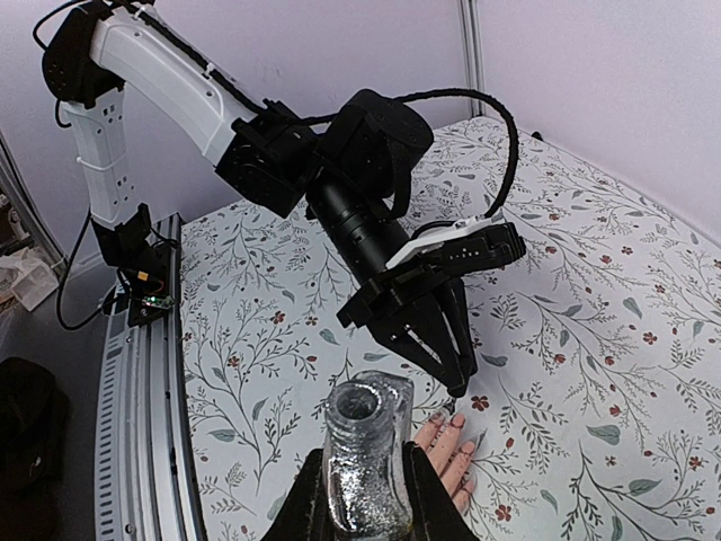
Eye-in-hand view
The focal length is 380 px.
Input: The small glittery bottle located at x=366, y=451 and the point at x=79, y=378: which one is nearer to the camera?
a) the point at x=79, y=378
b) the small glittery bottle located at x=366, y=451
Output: b
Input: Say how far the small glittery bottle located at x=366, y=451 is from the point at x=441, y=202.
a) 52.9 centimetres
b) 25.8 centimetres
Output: a
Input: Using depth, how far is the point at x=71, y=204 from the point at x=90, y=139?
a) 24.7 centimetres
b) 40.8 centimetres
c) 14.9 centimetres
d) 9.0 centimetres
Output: b
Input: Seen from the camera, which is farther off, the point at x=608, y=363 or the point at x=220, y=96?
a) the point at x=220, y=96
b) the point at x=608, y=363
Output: b
